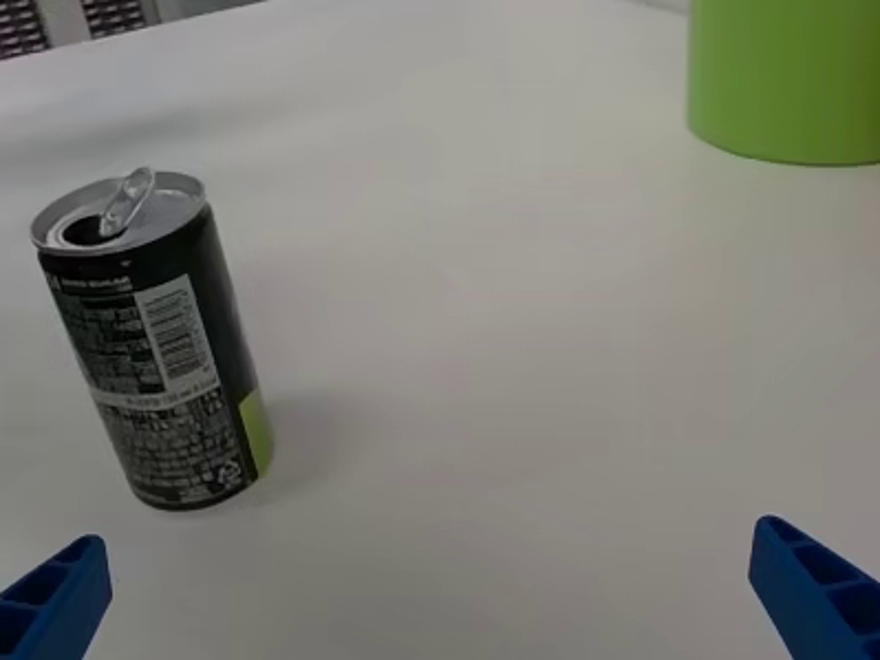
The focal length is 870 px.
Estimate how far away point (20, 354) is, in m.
0.39
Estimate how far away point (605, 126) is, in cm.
54.3
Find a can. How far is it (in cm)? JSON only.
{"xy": [146, 292], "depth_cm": 24.7}
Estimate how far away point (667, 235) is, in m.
0.42
